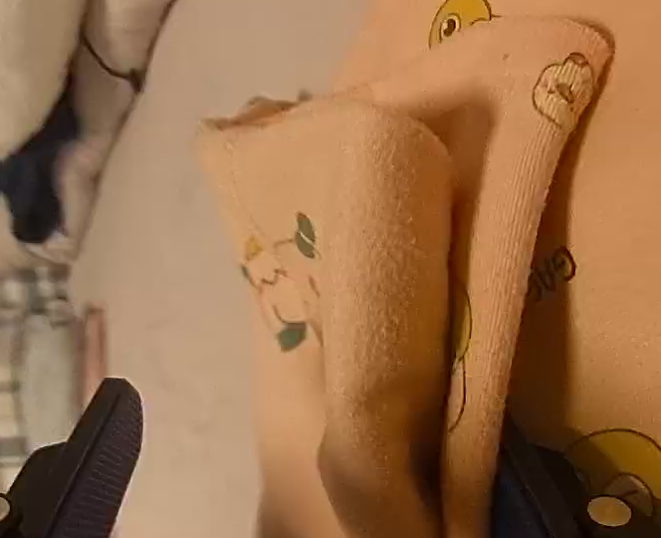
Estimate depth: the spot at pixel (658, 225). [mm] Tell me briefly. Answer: 86 millimetres from the camera.
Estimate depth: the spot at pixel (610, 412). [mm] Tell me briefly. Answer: 92 millimetres from the camera.
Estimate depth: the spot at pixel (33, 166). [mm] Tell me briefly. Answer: 608 millimetres from the camera.
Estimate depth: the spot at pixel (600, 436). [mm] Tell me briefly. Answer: 93 millimetres from the camera.
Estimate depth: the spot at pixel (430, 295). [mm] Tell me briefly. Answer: 98 millimetres from the camera.
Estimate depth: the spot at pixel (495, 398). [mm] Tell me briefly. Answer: 95 millimetres from the camera.
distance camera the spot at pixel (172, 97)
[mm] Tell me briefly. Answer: Looks like 400 millimetres.
